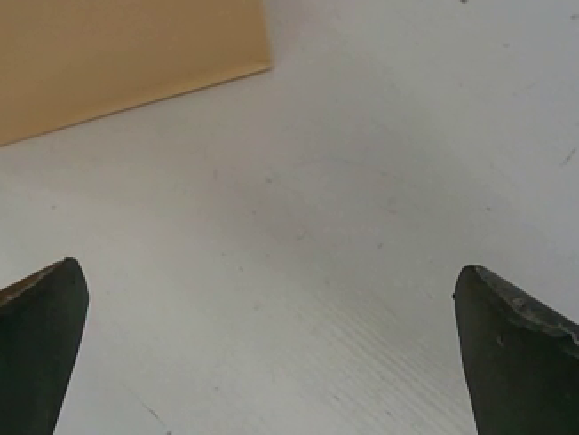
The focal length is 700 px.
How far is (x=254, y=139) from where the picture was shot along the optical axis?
1.421 ft

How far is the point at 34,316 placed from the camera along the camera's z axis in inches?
4.80

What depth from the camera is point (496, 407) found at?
122 millimetres

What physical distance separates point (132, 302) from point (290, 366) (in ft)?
0.322

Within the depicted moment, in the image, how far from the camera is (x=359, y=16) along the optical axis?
45.8 cm

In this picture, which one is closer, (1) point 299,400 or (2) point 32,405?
(2) point 32,405

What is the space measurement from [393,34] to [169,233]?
0.194 meters

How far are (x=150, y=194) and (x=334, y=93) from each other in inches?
5.18

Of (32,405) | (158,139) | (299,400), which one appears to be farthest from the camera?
(158,139)

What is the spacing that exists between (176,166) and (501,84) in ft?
0.692

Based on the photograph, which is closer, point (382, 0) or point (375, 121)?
point (375, 121)

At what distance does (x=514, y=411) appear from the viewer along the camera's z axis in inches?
4.40

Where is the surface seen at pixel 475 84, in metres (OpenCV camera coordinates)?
(0.118, -0.085, 0.439)

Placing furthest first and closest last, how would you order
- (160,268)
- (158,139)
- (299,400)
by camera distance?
(158,139) > (160,268) > (299,400)

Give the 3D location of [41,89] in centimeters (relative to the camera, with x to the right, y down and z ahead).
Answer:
(-14.1, -7.3, 39.5)

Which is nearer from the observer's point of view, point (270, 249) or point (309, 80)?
point (270, 249)

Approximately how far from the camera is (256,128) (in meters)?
0.435

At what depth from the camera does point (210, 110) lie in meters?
0.441

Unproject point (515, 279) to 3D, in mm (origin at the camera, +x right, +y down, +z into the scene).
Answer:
(130, 36, 398)

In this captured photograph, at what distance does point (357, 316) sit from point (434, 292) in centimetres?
4.6

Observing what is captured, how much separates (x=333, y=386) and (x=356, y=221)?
0.316 ft

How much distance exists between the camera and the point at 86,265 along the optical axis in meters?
0.412

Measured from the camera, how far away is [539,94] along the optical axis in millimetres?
434
